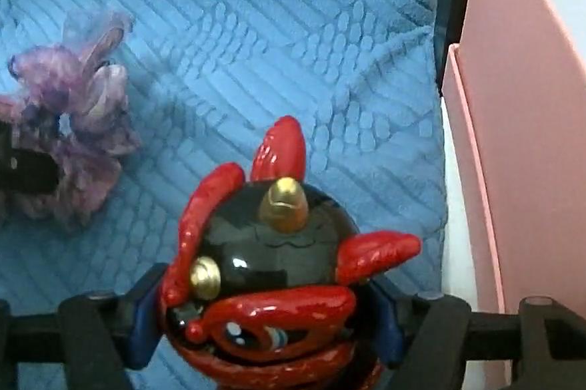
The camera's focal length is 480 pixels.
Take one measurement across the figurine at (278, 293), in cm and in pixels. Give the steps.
Physical size ≈ 5.0 cm
Endpoints: (202, 372), (351, 219)
Apparent size = √((351 - 202)² + (372 - 219)²) = 214 px
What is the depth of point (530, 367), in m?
0.06
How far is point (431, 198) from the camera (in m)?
0.22
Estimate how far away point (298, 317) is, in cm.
9.4
